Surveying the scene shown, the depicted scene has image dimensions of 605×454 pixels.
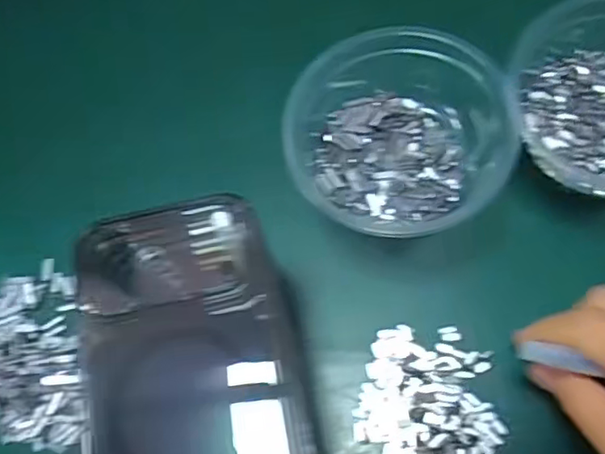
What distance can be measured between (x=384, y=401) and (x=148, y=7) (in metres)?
0.356

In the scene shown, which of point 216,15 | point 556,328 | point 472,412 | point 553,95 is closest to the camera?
point 556,328

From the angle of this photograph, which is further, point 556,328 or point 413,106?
point 413,106

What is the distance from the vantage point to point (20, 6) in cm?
43.7

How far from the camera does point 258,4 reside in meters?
0.491

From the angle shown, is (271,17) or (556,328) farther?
(271,17)

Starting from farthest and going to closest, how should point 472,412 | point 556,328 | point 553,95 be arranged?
point 553,95 → point 472,412 → point 556,328

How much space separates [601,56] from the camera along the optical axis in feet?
1.037

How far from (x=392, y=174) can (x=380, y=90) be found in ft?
0.162

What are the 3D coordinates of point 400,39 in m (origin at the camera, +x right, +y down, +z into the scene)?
(0.050, -0.095, 0.303)

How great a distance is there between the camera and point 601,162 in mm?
296

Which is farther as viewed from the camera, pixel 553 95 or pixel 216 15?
pixel 216 15

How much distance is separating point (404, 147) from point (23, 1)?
295 mm

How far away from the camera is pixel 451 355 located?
28.7cm

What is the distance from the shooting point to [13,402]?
0.999ft

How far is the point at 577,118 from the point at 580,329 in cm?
12.8

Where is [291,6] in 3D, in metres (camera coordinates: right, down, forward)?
(-0.007, -0.177, 0.489)

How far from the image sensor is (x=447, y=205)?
30.1 cm

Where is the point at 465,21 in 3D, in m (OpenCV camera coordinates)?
(0.123, -0.153, 0.441)

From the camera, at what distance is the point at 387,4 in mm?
467

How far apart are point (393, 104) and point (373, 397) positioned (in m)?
0.158

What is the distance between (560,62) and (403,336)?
172 millimetres

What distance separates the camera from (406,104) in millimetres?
328
